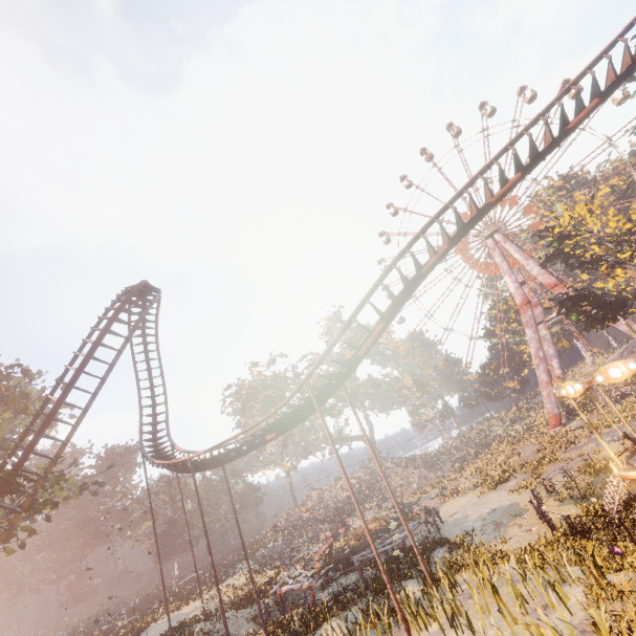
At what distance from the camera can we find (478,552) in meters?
13.9

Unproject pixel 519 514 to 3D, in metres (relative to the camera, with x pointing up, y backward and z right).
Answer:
(-10.88, -18.82, 11.11)

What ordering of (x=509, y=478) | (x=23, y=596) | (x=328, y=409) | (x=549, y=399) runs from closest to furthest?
1. (x=509, y=478)
2. (x=549, y=399)
3. (x=328, y=409)
4. (x=23, y=596)

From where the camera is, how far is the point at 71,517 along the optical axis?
70.4 metres

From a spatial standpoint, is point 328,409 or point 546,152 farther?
point 328,409

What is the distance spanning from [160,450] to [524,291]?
48.6 metres

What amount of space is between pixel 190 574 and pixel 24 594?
40070 millimetres

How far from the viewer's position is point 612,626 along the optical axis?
7349 mm

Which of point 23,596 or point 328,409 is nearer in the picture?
point 328,409

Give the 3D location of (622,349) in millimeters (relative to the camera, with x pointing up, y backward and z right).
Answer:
(-1352, -14706, 13142)

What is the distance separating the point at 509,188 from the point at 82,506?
84.1 metres

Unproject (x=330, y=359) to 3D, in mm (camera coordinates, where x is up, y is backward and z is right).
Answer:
(-1762, -14143, 523)

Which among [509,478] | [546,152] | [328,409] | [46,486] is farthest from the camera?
[328,409]

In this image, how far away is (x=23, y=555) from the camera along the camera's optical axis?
6518 cm

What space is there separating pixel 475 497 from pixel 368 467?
31.8 m

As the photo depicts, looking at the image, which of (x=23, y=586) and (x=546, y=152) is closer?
(x=546, y=152)

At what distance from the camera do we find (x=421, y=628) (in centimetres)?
1151

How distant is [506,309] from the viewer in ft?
194

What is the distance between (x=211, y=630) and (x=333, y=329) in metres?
57.1

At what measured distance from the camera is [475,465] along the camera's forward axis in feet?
142

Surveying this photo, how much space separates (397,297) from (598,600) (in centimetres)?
1126

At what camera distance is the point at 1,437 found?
66.2ft

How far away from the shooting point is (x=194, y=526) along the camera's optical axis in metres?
73.3
